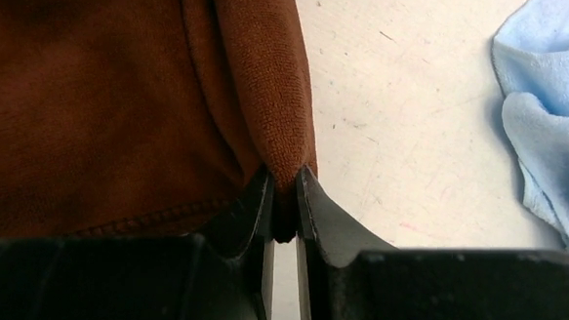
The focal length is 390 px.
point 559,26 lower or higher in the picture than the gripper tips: higher
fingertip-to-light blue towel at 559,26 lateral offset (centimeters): right by 20.7
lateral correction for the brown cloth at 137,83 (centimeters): left by 5.9
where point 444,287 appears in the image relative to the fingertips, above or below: below
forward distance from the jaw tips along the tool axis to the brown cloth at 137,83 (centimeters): 2.9
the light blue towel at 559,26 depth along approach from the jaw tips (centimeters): 16.3
